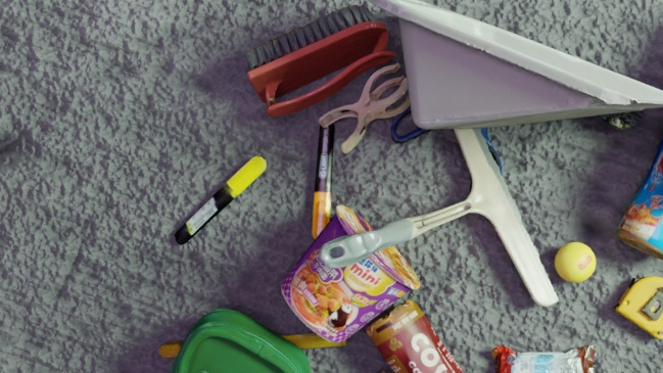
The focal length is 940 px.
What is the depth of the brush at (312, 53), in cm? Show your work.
Edge pixels: (253, 88), (387, 28)
Real span parallel to the image plane ≈ 14.7 cm
Apparent span = √((387 - 253)² + (88 - 28)²) = 147 px
Distance from the camera = focal length × real span / apparent span = 940 × 14.7 / 147 = 94.0 cm
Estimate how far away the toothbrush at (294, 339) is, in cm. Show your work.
Edge pixels: (159, 354), (346, 343)
Real span parallel to the image plane ≈ 18.9 cm
Apparent span = √((346 - 159)² + (354 - 343)²) = 187 px
Distance from the camera = focal length × real span / apparent span = 940 × 18.9 / 187 = 95.0 cm
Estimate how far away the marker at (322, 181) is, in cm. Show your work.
Edge pixels: (321, 126), (317, 236)
Real span parallel to the image plane ≈ 11.2 cm
Apparent span = √((321 - 317)² + (236 - 126)²) = 110 px
Distance from the camera = focal length × real span / apparent span = 940 × 11.2 / 110 = 95.7 cm
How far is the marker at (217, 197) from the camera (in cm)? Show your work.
Edge pixels: (176, 241), (264, 158)
Real span parallel to the image plane ≈ 12.3 cm
Apparent span = √((264 - 176)² + (241 - 158)²) = 121 px
Distance from the camera = focal length × real span / apparent span = 940 × 12.3 / 121 = 95.6 cm
